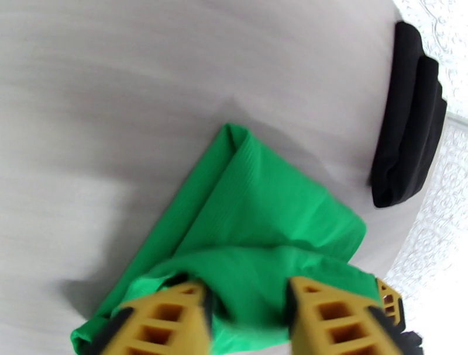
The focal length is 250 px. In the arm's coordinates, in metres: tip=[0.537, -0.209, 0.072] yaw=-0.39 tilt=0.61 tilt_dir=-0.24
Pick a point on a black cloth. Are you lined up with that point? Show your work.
Black cloth: at (416, 106)
Going straight down, the gripper lands at: (247, 293)
Offset right in the image ≈ 0.252 m
Offset up in the image ≈ 0.068 m
Image right, in the arm's axes = (cos(yaw), sin(yaw)) = (cos(-0.39), sin(-0.39)) = (0.925, -0.380)
Image up, in the arm's axes = (-sin(yaw), cos(yaw)) = (0.380, 0.925)
Move = offset right × image right + offset up × image up = 0.252 × (0.925, -0.380) + 0.068 × (0.380, 0.925) = (0.259, -0.033) m
Goal = tip + move = (0.537, -0.209) + (0.259, -0.033) = (0.796, -0.242) m
Distance to move = √(0.259² + (-0.033)²) = 0.261 m
Lined up (within 0.02 m)? 0.261 ≥ 0.02, so no
